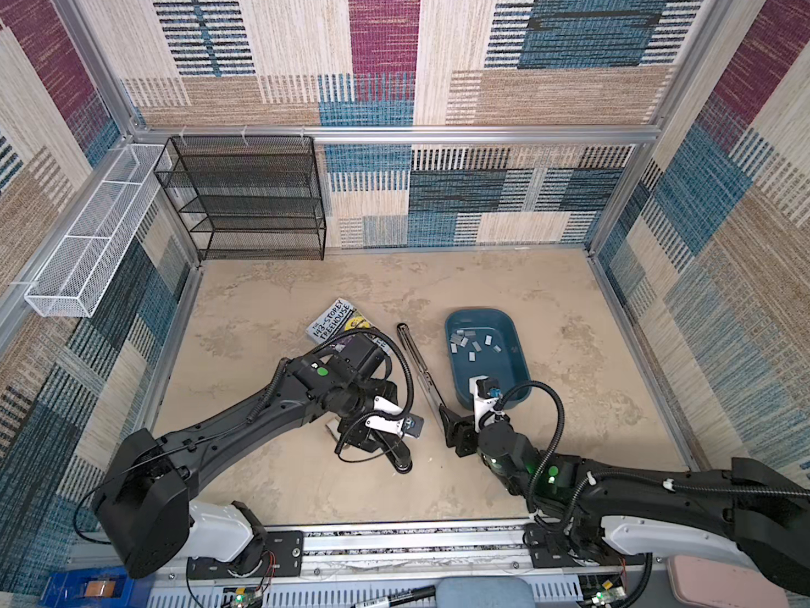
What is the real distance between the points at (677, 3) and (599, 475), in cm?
86.5
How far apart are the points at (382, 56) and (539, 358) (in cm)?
75.3
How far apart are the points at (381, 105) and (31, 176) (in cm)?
66.7
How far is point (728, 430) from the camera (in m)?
0.803
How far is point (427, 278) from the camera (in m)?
1.175
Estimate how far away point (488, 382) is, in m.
0.712
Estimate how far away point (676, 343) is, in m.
0.941
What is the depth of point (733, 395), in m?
0.787
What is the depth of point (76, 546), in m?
0.770
